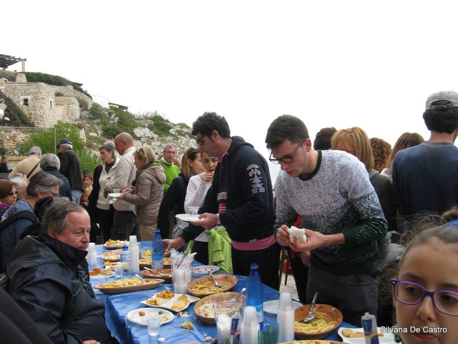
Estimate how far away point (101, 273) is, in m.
3.21
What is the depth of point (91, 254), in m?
3.52
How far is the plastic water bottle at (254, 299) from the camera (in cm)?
195.4
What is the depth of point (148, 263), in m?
3.35
